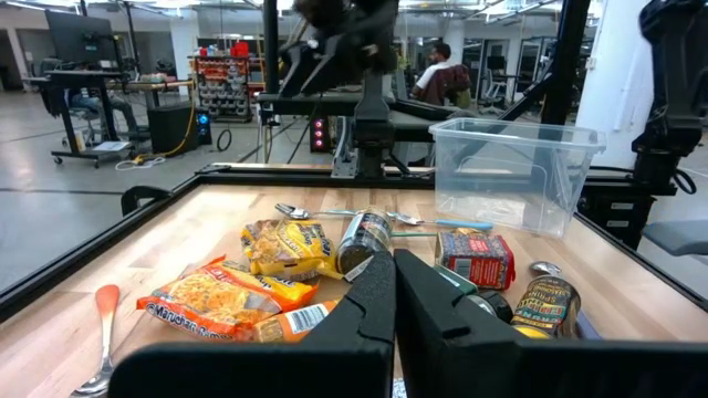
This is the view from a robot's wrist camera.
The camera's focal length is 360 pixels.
Query: which way should the orange ramen noodle packet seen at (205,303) move sideways to be horizontally centered in the image? one word please.
Result: right
Query: Imagine sliding the orange ramen noodle packet seen at (205,303) to where the yellow bag seen at (289,249) is: how far left/right, up/down and forward/back does it go, by the camera's axes? Measure in millimetres.
Result: right 62 mm; up 40 mm; forward 82 mm
Query: Does the yellow bag seen at (289,249) measure under 50 mm across?
Result: no
